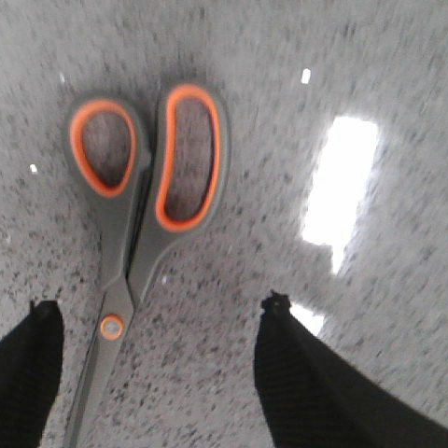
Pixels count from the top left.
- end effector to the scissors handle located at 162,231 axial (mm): 93
